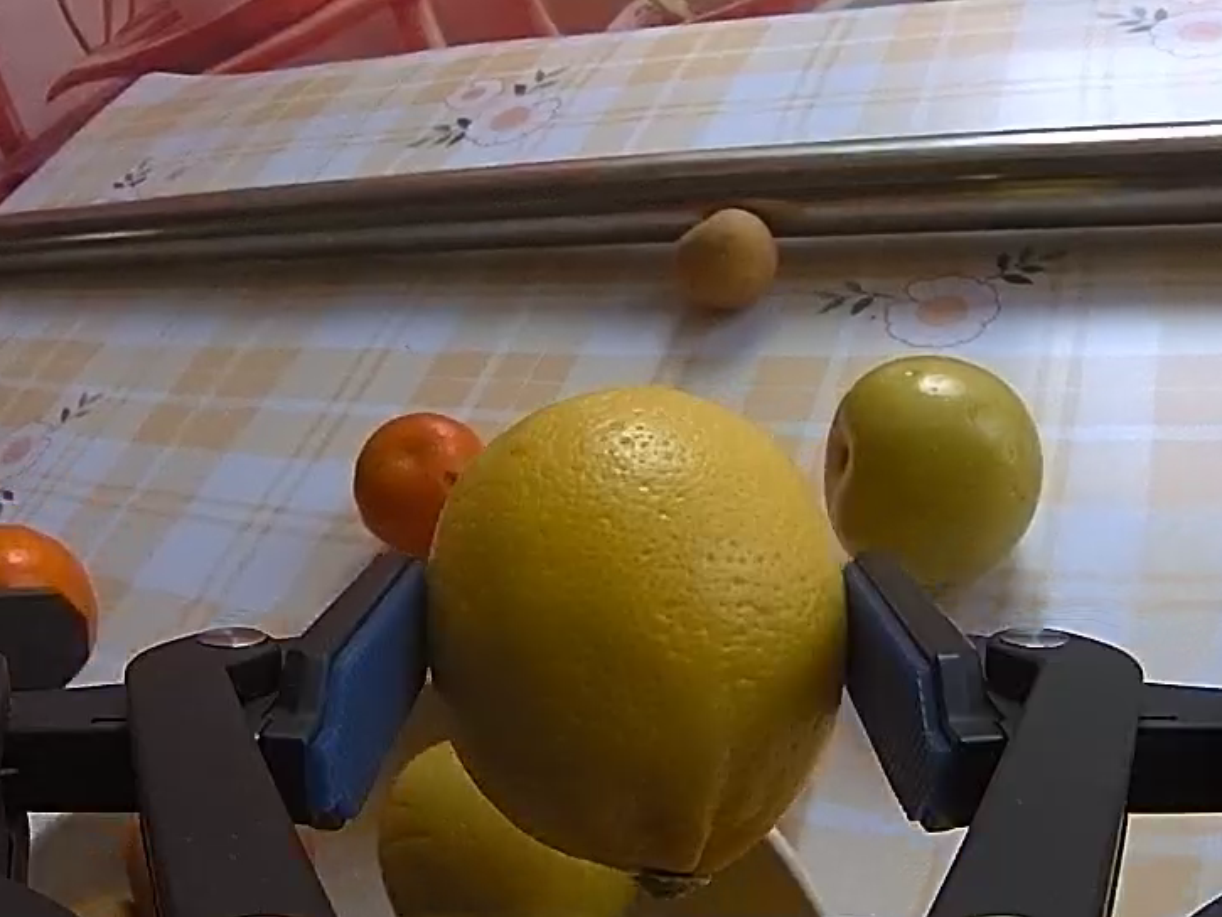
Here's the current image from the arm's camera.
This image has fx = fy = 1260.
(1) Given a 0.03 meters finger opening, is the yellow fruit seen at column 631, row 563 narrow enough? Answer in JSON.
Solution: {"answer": false}
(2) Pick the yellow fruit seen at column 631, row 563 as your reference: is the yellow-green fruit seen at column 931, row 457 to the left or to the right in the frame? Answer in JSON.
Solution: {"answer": "right"}
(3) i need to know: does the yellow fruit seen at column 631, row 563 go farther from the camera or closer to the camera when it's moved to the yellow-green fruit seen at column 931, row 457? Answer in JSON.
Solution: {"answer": "farther"}
